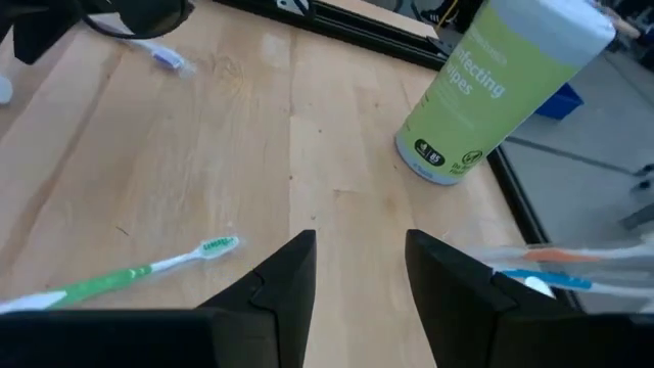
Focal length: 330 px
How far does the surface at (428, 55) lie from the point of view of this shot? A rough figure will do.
Roughly 0.59 m from the viewpoint.
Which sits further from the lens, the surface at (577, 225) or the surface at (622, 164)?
The more distant is the surface at (622, 164).
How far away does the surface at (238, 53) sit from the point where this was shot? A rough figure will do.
Estimated at 0.43 m.
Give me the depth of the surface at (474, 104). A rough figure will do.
Looks like 0.33 m.
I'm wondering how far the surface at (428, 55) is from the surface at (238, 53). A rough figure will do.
Roughly 0.34 m in a straight line.
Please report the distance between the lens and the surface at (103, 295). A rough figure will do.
Approximately 0.22 m.
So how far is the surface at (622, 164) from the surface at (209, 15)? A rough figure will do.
That's roughly 3.50 m.
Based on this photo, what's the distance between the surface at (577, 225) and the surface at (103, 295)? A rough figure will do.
2.45 m or so.
